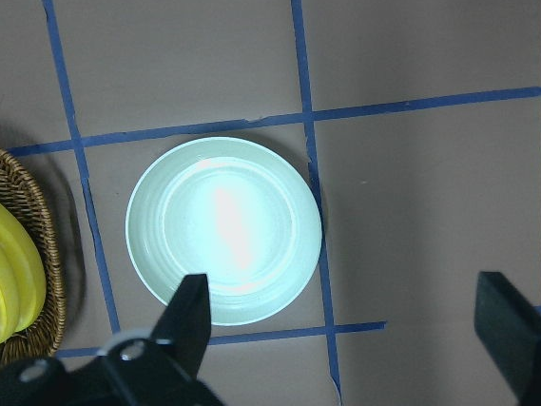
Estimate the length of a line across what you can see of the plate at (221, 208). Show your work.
Actual size ≈ 19.6 cm
Edges: (133, 193), (315, 265)
Apparent size = √((315 - 133)² + (265 - 193)²) = 196 px
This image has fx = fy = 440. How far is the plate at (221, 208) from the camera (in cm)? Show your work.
Depth = focal length × actual size / apparent size = 440 × 19.6 / 196 = 44.0 cm
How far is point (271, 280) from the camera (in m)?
0.471
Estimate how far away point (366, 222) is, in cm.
46.8
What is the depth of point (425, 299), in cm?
48.5
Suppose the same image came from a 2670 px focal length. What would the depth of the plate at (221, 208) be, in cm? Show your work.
Depth = focal length × actual size / apparent size = 2670 × 19.6 / 196 = 267.0 cm
